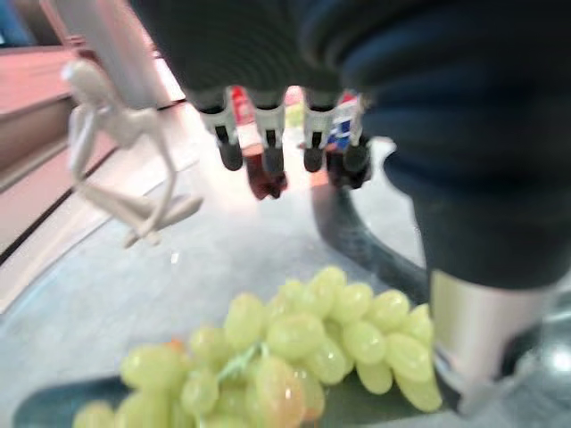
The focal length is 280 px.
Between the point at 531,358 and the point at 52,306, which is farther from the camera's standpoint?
the point at 52,306

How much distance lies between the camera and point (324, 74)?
3.23 inches

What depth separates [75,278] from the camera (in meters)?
0.30

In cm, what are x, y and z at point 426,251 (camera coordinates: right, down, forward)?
(3.2, 0.5, 6.6)

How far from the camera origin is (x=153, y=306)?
0.821ft

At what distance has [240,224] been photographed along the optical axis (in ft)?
1.08

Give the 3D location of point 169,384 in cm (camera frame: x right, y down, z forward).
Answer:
(-5.9, 7.6, 13.7)

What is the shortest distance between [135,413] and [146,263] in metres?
0.19

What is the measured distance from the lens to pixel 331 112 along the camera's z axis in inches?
5.16

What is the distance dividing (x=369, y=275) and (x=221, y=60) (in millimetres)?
201

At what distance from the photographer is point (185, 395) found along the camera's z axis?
0.433 ft

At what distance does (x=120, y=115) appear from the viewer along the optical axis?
0.32 metres

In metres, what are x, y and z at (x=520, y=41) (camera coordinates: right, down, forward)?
(0.031, -0.026, 0.037)

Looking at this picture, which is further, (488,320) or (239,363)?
(239,363)

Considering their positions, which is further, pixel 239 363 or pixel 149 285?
pixel 149 285

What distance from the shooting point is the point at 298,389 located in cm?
12.6

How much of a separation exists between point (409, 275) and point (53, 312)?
0.33m

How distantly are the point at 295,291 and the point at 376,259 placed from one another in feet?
0.34

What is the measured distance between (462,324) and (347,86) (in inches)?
2.43

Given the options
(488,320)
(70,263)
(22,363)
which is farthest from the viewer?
(70,263)

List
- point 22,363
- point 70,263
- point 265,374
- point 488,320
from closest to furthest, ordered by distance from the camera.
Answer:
point 488,320, point 265,374, point 22,363, point 70,263

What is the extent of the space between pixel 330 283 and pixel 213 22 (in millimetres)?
142

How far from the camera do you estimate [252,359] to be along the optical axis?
0.14 metres
